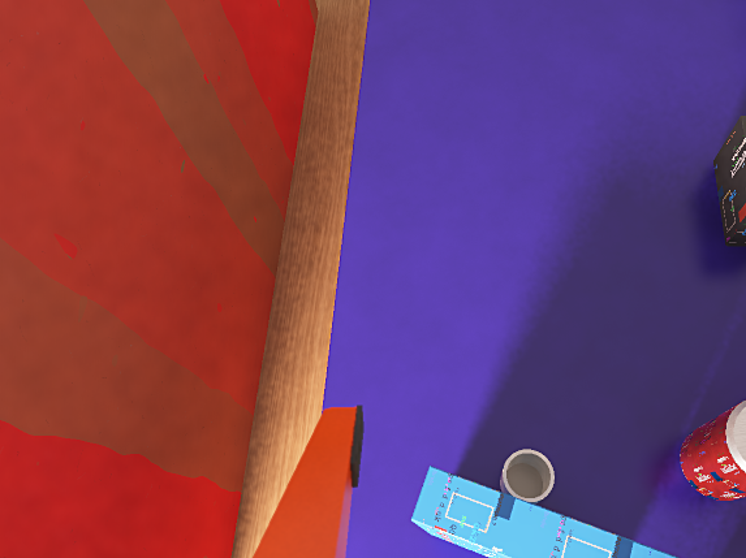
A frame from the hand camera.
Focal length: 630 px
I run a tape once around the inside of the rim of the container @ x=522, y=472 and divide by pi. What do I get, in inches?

1.4 inches.

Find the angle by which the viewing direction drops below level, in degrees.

64°.

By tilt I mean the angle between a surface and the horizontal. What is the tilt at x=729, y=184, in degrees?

90°.

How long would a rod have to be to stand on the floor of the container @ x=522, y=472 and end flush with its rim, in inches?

2.3 inches.

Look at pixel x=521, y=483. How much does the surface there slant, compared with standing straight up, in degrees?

90°.

